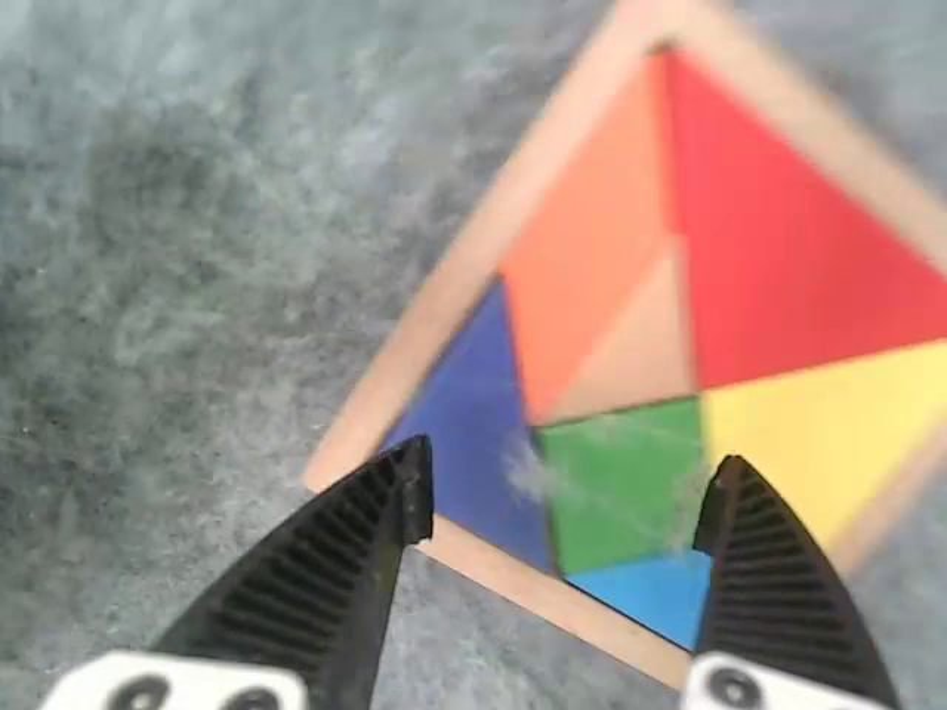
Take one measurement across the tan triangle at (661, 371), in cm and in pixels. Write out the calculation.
Actual size: about 2.3 cm
Opposite edges: (608, 333), (691, 393)
Size in the image = sqrt((691 - 608)^2 + (393 - 333)^2) = 102 px
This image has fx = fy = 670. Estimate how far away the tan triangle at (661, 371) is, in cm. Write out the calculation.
Depth = focal length * actual size / size in the image = 670 * 2.3 / 102 = 15.1 cm
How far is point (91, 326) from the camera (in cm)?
14.2
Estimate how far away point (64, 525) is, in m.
0.15
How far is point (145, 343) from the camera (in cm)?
14.3
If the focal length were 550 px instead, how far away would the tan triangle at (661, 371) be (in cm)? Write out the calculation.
Depth = focal length * actual size / size in the image = 550 * 2.3 / 102 = 12.4 cm
